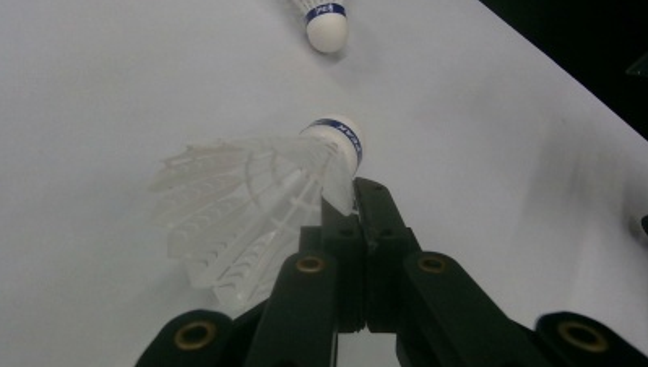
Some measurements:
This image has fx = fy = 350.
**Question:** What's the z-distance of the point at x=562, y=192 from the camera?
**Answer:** It's 254 mm away.

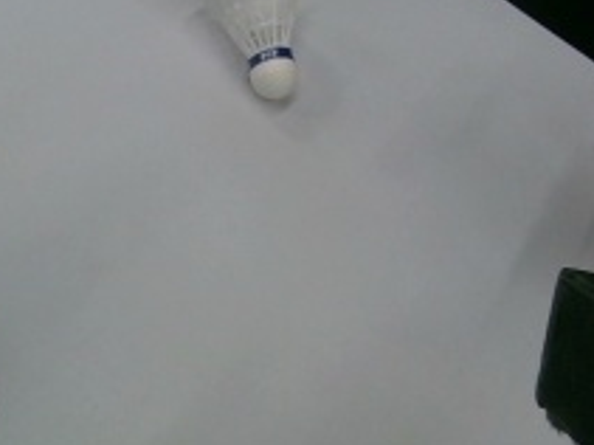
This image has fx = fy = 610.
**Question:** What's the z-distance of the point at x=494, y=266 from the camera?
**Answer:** It's 345 mm away.

